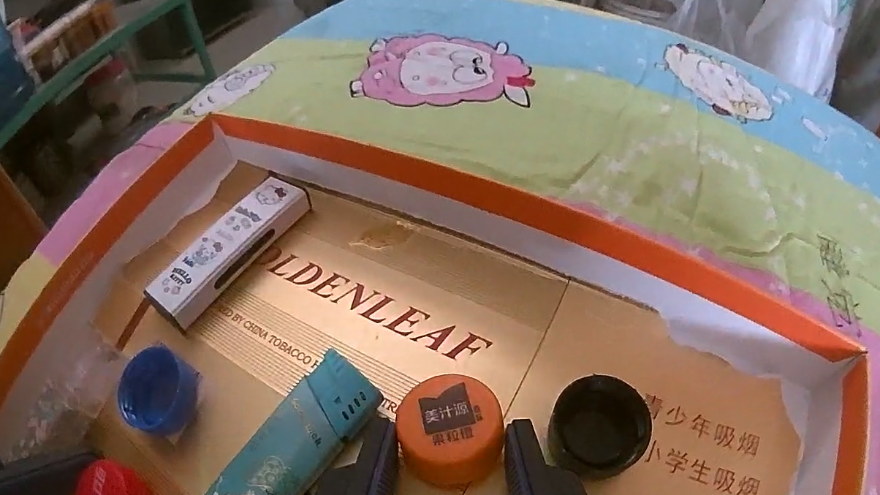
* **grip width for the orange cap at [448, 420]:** 28 mm
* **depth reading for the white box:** 166 mm
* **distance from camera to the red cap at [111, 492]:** 108 mm
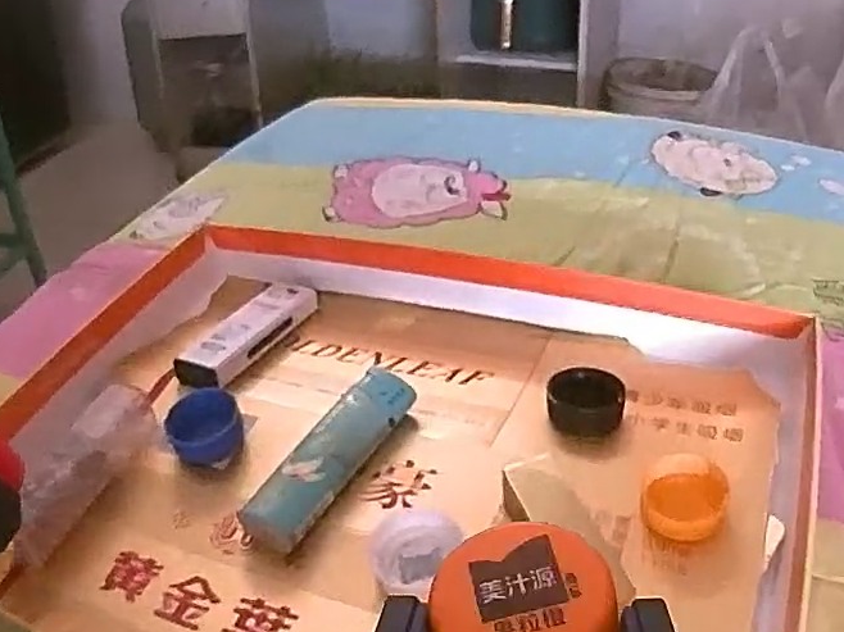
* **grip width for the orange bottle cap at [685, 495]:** 29 mm
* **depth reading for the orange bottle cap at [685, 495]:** 258 mm
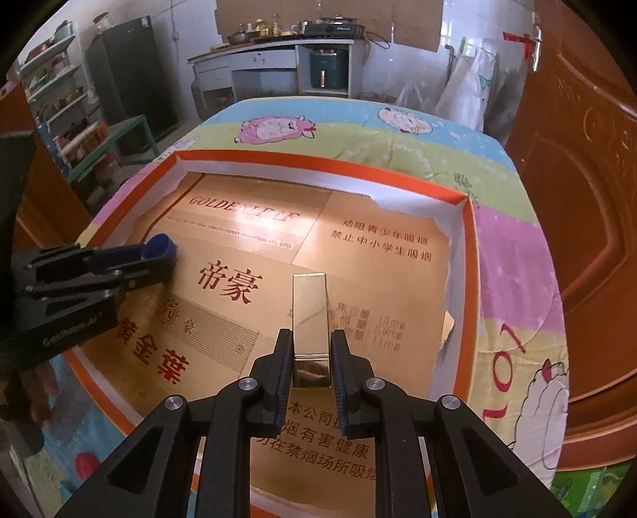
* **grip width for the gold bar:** 17 mm
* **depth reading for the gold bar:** 108 mm
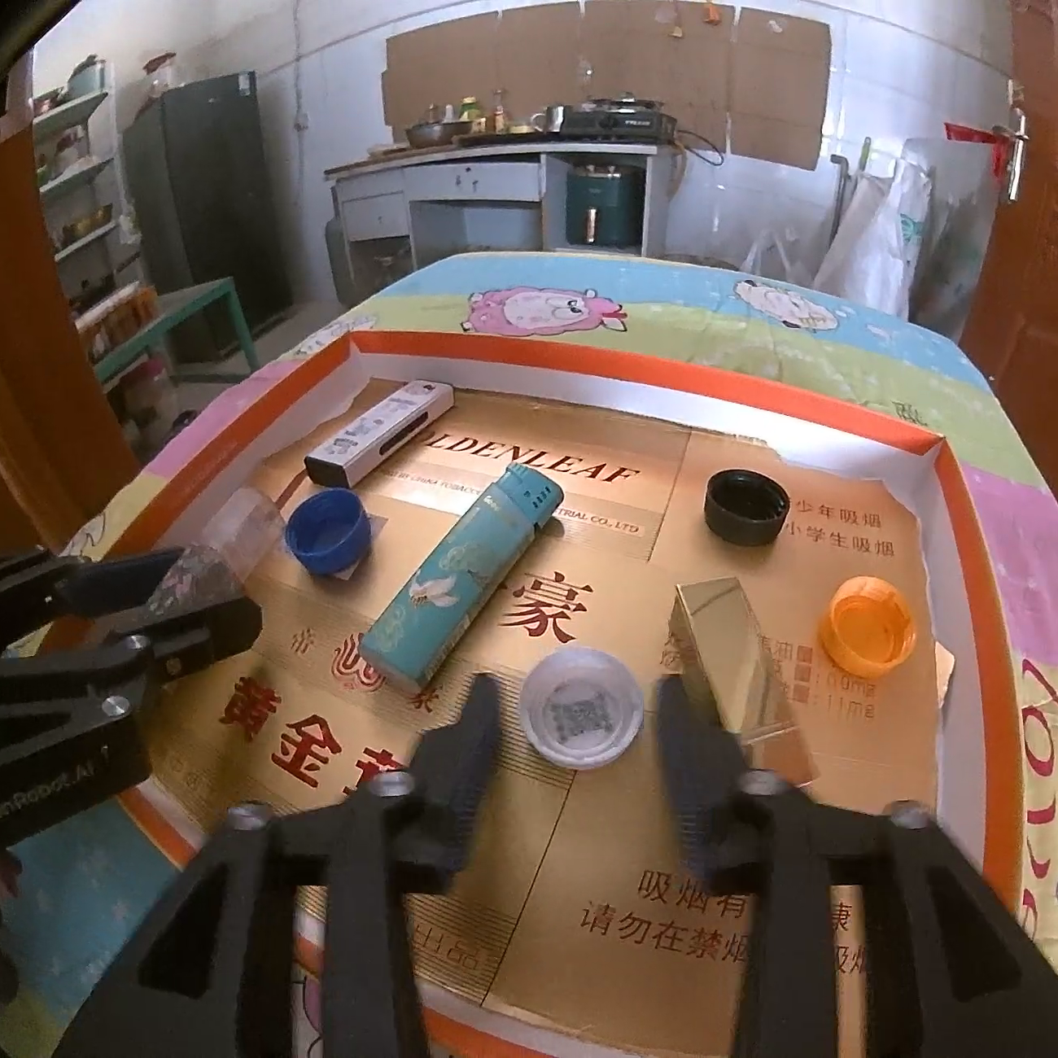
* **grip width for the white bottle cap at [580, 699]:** 30 mm
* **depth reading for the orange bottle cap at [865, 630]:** 133 mm
